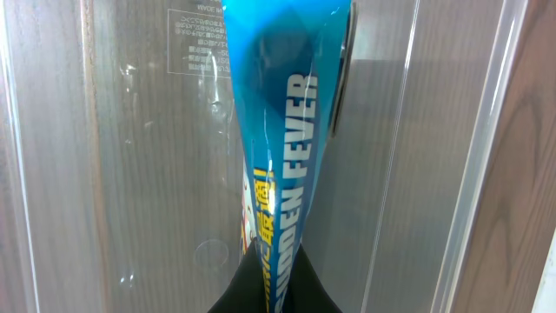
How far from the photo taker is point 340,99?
17.6 cm

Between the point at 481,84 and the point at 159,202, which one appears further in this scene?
the point at 481,84

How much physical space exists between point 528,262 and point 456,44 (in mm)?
276

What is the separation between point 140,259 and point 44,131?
8.0 cm

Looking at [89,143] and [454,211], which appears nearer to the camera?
[89,143]

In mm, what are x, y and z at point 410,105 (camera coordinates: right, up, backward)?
(95, 35, -198)

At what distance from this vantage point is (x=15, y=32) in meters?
0.115

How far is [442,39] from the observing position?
19.5 centimetres

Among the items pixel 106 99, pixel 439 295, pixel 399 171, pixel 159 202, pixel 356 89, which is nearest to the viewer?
pixel 106 99

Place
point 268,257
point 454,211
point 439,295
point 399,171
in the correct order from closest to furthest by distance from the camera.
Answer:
1. point 268,257
2. point 399,171
3. point 454,211
4. point 439,295

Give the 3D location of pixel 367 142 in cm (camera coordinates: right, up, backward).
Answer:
(6.2, 0.9, -19.1)

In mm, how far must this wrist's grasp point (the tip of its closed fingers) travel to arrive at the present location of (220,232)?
82

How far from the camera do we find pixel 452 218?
246 mm

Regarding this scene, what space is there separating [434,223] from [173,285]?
0.211 m

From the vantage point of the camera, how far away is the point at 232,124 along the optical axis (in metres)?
0.156

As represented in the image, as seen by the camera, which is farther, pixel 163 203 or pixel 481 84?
pixel 481 84

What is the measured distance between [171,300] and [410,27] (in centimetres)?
22.8

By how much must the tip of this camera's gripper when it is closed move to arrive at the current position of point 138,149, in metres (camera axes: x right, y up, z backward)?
(-0.069, 0.038, -0.047)

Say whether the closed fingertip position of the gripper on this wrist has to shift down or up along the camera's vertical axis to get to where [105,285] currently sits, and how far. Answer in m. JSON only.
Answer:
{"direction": "down", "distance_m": 0.036}

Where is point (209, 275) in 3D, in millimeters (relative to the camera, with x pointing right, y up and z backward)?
(-40, -74, -173)

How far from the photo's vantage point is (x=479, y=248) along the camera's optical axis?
273mm

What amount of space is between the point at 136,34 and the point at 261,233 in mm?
117

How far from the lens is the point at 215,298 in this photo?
178 millimetres

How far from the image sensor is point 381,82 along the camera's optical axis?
0.605 feet

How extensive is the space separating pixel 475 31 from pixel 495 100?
0.205ft

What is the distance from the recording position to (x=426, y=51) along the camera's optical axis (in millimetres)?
192

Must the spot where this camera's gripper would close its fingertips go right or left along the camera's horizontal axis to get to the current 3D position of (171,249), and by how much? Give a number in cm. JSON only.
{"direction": "left", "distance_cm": 5.9}
